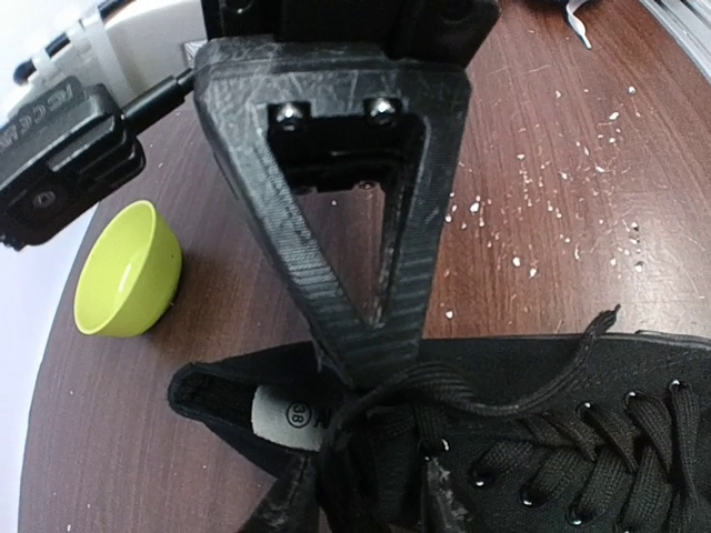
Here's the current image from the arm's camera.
> Would it be wrong to say the gripper is to the right of the shoe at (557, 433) in the wrist camera image?
Yes
> Would shifting the gripper to the right, as the camera sees it, shrink its sideways misalignment with the shoe?
Yes
> If the photo were rotated 180 degrees, which side would the green bowl at (107, 300) end up on, right or left?
Right
